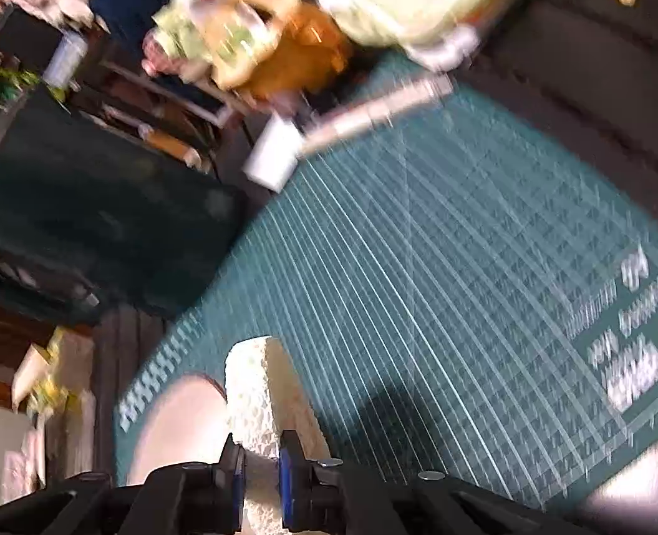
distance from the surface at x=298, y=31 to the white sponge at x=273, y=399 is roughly 29.1 cm
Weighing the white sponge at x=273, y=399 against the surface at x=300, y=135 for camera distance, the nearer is the white sponge at x=273, y=399.
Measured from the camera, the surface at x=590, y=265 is 16.4 cm away.
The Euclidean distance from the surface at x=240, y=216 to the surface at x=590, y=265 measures 30.4 cm.
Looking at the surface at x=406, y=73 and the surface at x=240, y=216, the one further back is the surface at x=240, y=216.
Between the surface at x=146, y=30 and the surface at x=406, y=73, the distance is 116.0 cm.
